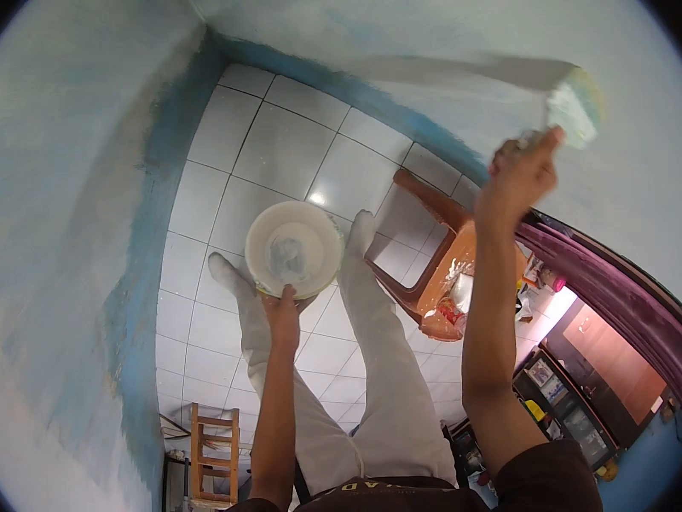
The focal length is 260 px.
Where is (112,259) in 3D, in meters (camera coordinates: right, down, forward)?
(-0.518, 0.002, 0.427)

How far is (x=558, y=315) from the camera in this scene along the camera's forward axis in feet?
6.047

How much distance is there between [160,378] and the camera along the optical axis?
1107mm

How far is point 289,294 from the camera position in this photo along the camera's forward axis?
44.9 centimetres

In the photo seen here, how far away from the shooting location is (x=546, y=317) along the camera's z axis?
189.1cm

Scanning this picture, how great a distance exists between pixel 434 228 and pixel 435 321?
48.3 centimetres

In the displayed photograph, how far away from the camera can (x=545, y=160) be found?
0.622 feet

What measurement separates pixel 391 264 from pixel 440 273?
1.348ft

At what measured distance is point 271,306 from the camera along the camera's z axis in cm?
44.0

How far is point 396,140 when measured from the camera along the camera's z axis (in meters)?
0.924

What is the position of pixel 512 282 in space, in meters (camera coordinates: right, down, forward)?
(0.199, 0.028, 0.256)

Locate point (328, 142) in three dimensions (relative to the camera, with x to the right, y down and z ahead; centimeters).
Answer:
(-4.3, -40.5, 87.5)

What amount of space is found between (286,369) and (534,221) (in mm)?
1087

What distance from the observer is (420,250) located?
1169 millimetres

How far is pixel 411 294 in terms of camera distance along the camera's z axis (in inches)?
31.27
